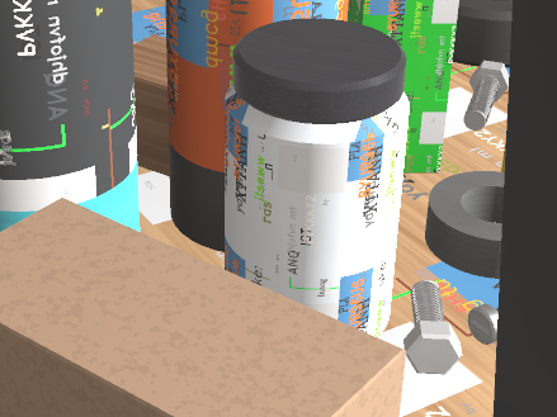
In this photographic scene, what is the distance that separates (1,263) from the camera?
38.4 centimetres

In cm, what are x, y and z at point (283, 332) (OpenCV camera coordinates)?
(0.2, 3.7, 35.6)

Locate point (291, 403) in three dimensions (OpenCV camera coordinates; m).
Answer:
(0.004, 0.054, 0.329)

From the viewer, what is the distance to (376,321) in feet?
1.485

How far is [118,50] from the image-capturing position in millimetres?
459

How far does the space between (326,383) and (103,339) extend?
68 millimetres

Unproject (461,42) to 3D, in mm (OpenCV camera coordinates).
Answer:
(105, -96, 685)

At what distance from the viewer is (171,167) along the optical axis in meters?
0.523

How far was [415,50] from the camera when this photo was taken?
0.547 m

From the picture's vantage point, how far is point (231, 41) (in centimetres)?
46.5

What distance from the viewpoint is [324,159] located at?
1.319 feet

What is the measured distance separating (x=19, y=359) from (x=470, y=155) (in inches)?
12.12

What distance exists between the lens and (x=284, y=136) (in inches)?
15.79

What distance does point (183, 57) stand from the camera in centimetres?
48.2
